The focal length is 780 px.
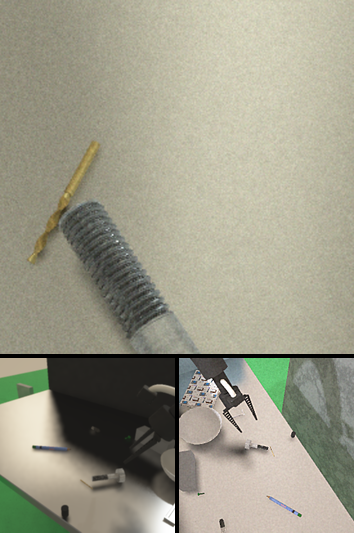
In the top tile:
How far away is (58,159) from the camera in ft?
0.910

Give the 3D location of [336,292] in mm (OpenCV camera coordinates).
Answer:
(51, 37, 252)

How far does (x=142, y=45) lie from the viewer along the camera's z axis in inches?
11.68

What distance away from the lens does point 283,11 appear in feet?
0.985

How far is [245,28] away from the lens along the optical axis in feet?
0.976

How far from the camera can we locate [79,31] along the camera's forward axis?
0.301 m

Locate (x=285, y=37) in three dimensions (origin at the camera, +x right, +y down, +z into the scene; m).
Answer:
(0.041, -0.052, 0.295)

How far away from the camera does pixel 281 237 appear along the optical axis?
0.261 metres

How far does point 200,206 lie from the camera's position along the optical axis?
0.875 feet

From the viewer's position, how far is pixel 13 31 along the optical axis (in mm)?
303

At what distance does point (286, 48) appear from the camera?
293 millimetres
